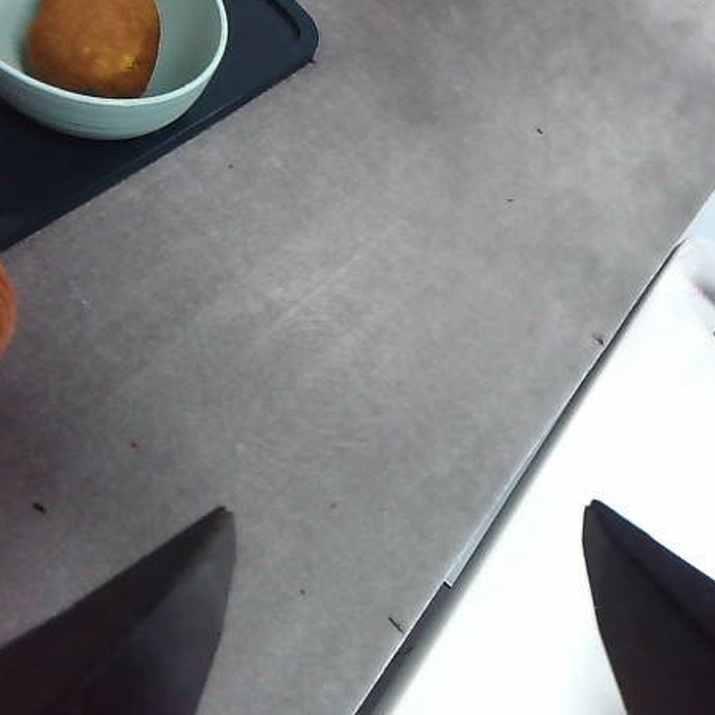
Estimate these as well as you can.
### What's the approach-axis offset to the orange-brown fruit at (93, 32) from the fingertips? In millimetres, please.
256 millimetres ahead.

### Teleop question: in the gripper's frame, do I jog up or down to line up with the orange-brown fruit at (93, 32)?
You'd move up.

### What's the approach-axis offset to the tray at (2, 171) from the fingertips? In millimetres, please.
239 millimetres ahead.

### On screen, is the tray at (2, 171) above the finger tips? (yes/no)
Yes.

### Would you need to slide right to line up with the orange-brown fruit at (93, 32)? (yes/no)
No

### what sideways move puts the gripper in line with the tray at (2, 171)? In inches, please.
7.5 inches left, more or less.

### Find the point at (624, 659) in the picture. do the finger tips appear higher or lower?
In the picture, the finger tips appear higher than the point at (624, 659).

